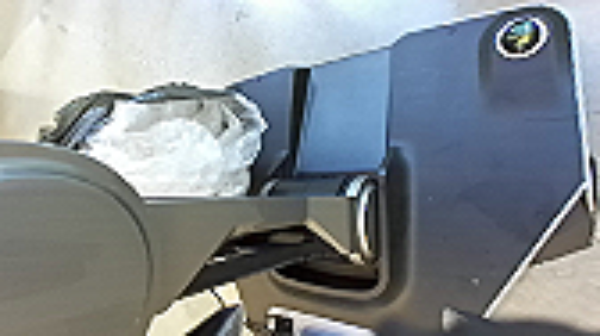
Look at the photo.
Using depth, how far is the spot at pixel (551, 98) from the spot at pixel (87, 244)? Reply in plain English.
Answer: Straight-line distance, the spot at pixel (551, 98) to the spot at pixel (87, 244): 46.1 cm.
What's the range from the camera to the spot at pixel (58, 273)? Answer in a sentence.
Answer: The estimated depth of the spot at pixel (58, 273) from the camera is 16.2 cm.
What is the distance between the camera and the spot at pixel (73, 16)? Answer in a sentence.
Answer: In camera coordinates, the spot at pixel (73, 16) has a depth of 179.0 cm.
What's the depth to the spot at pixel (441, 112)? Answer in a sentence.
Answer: The spot at pixel (441, 112) is at a depth of 42.9 cm.
